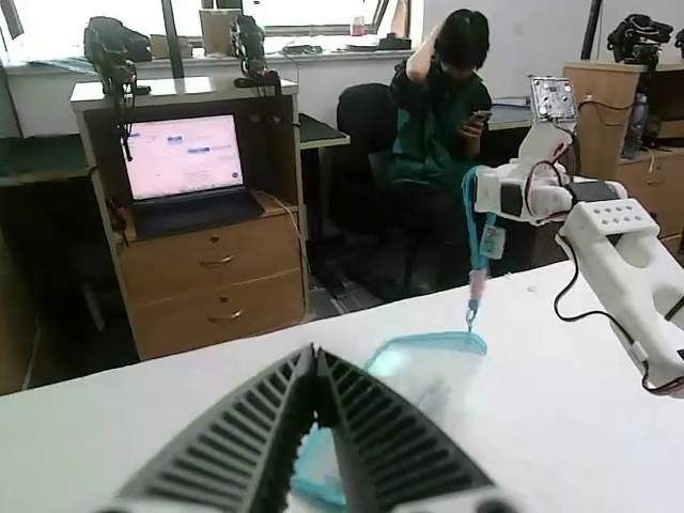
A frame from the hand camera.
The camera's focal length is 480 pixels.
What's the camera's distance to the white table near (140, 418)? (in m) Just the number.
0.544
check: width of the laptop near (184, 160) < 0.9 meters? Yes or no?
yes
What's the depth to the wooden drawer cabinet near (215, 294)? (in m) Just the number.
1.541
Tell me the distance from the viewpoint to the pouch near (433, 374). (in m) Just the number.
0.587
